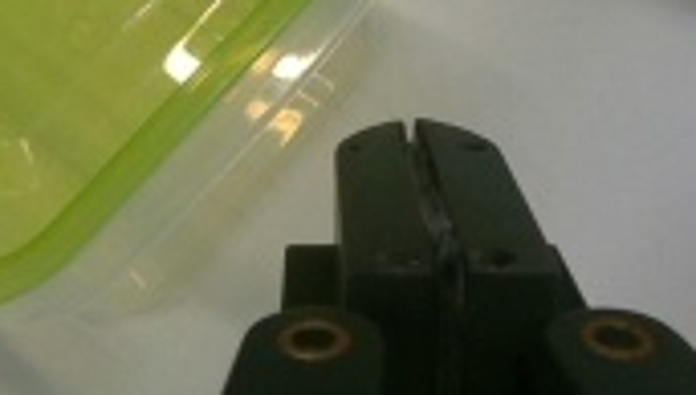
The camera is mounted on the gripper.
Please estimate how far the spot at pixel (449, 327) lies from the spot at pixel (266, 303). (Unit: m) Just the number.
0.089
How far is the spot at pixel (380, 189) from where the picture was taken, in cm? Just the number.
9.8
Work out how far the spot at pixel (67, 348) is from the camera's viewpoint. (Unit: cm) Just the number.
17.2
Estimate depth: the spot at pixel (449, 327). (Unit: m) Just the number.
0.081
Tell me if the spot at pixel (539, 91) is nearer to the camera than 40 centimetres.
Yep.
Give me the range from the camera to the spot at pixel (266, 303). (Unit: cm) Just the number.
16.6
